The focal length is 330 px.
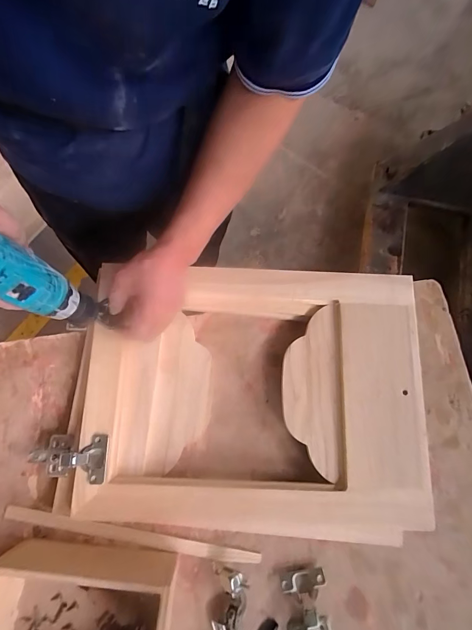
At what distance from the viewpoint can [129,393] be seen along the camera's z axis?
0.47m

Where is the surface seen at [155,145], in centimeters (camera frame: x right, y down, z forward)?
(-9.4, -19.8, 39.4)

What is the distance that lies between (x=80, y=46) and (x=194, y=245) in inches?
9.06

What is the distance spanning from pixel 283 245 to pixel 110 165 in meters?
1.10

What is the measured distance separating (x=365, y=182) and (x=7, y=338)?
166.8cm

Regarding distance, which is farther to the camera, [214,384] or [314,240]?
[314,240]

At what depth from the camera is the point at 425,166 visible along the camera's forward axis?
1.19m

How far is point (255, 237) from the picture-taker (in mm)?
1448

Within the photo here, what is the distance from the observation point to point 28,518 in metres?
0.45

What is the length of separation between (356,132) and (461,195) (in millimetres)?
644

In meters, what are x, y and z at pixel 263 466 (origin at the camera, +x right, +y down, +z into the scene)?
(0.039, 0.222, 0.476)

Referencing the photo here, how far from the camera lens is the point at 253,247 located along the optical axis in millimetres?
1441

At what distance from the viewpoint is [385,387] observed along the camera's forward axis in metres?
0.47

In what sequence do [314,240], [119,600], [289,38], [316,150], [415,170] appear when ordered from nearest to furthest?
[289,38]
[119,600]
[415,170]
[314,240]
[316,150]

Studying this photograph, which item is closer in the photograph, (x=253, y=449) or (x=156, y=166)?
(x=156, y=166)

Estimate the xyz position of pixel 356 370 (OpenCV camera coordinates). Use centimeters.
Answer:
(17.6, 8.1, 48.5)

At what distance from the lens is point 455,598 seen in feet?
1.47

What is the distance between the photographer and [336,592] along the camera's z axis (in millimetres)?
447

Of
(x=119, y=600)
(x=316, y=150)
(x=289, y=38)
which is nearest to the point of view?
(x=289, y=38)

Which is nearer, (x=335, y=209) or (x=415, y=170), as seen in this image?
(x=415, y=170)

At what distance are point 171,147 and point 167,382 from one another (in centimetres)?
31.9

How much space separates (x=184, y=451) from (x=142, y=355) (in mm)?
154

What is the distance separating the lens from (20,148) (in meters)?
0.36
